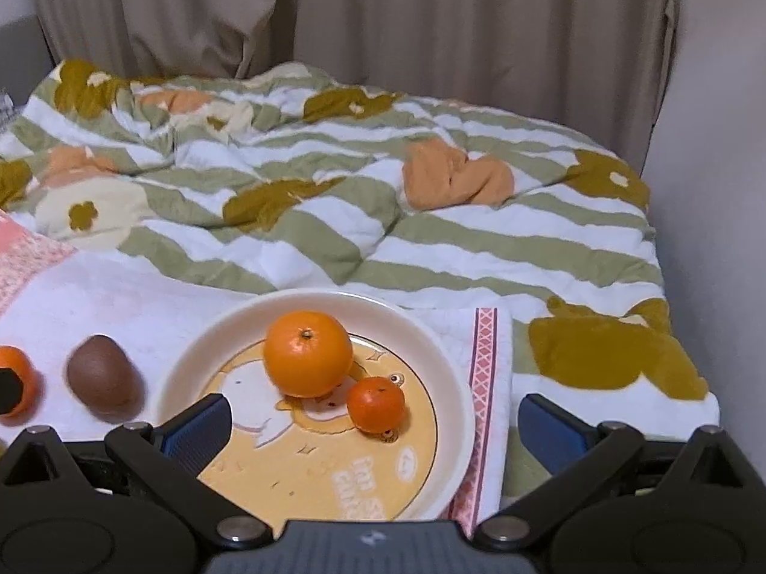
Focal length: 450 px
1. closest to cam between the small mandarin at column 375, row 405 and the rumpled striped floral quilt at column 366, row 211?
The small mandarin.
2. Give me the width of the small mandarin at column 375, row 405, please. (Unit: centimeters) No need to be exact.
4 cm.
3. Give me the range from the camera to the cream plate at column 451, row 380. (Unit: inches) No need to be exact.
11 in.
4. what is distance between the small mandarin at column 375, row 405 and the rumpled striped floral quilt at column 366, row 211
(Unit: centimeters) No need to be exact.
51 cm.
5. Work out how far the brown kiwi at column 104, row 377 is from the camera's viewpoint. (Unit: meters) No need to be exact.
0.27 m.
